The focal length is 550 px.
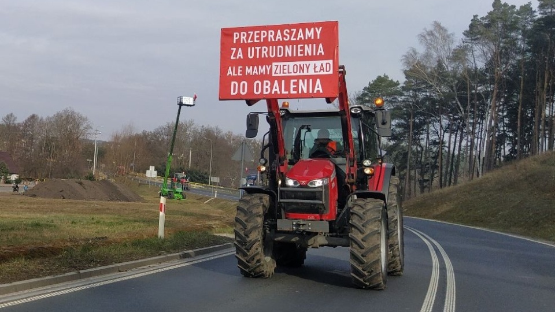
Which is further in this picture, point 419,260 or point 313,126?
point 419,260

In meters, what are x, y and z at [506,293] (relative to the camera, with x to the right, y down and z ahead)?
(3.69, 2.22, 8.90)

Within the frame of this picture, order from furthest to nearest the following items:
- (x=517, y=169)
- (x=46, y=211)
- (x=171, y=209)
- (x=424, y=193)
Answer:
1. (x=424, y=193)
2. (x=517, y=169)
3. (x=171, y=209)
4. (x=46, y=211)

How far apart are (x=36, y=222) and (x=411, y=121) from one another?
5212 centimetres

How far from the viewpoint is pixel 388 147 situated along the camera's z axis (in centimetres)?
6944

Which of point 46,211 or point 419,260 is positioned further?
point 46,211

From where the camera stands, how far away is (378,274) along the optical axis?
331 inches

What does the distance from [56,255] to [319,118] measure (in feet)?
18.2

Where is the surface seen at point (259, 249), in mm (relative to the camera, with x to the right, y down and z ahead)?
(-283, 1497, 8859)

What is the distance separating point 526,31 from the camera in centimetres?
4959

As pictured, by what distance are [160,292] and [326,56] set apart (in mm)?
4318

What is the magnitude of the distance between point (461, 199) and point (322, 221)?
132 feet

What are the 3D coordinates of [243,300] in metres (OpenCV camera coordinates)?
(-0.47, 1.97, 7.51)

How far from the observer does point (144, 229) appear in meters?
16.7

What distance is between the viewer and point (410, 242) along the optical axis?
59.8ft

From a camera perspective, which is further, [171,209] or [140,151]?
[140,151]

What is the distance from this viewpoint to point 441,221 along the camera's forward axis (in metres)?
38.9

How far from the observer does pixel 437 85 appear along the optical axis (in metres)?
52.8

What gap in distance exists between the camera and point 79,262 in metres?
9.82

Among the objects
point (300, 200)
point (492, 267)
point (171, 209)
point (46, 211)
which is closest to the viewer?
point (300, 200)

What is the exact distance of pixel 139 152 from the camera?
74188mm

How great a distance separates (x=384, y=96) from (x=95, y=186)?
110ft

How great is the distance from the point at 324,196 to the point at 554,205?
2815 cm
